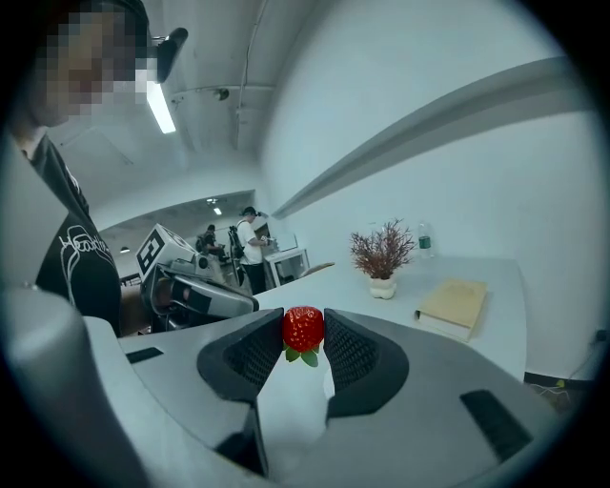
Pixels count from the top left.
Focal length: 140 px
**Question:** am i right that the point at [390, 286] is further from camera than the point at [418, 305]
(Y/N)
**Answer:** Y.

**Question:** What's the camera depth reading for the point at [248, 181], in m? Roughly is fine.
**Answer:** Around 2.8 metres.

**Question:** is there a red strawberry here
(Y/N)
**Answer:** Y.

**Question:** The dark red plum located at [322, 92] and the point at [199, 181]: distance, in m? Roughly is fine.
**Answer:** I don't see any dark red plum in this image.

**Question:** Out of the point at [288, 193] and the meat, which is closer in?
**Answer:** The camera can't see the meat from here.

